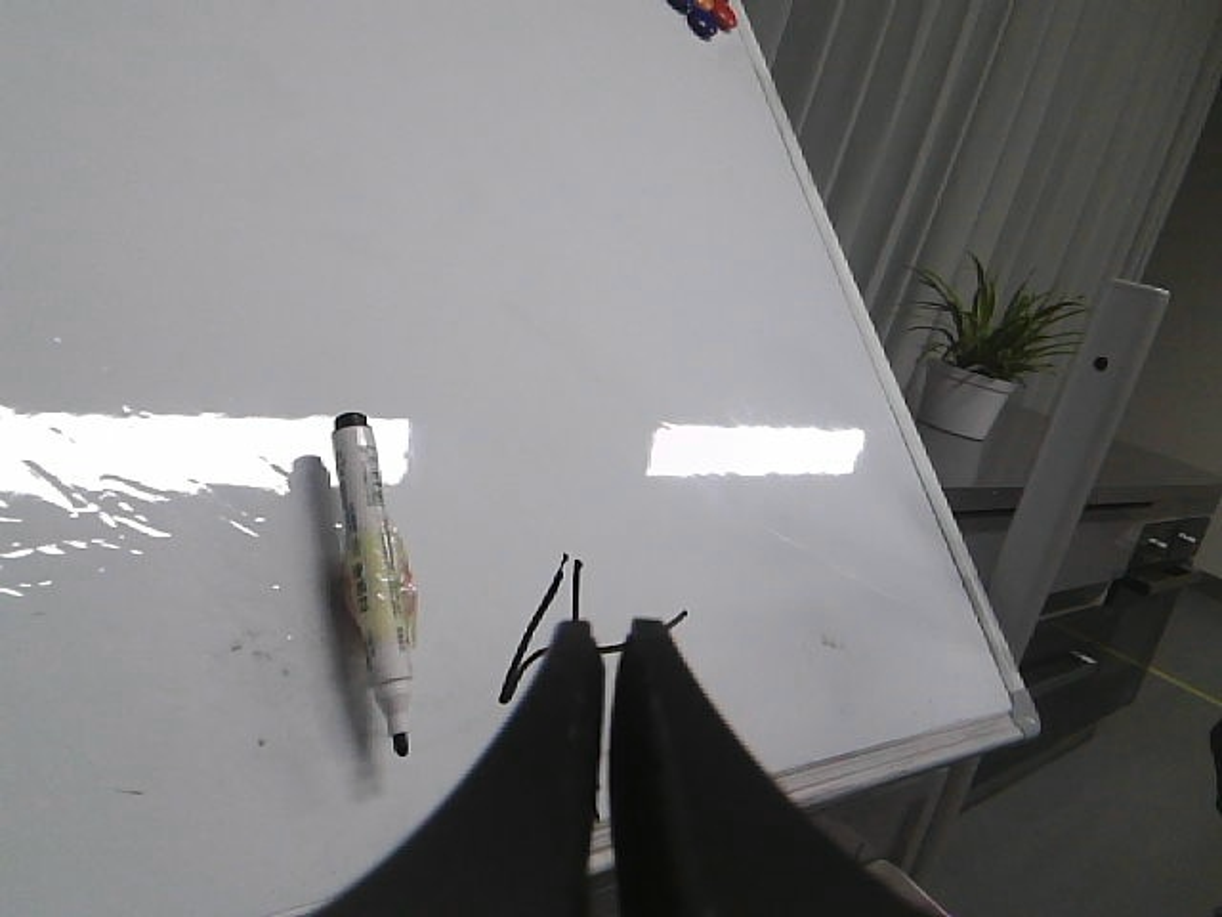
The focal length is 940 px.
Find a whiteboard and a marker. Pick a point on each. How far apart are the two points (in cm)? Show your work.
Whiteboard: at (527, 237), depth ≈ 51.8 cm
Marker: at (379, 581), depth ≈ 34.5 cm
Gap across the image ≈ 16.4 cm
Depth gap = 51.8 - 34.5 = 17.3 cm
Straight-line distance = sqrt(gap across the image^2 + depth gap^2) = sqrt(16.4^2 + 17.3^2) = 23.8 cm
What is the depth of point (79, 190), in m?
0.364
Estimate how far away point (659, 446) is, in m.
0.517
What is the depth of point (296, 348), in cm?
39.5
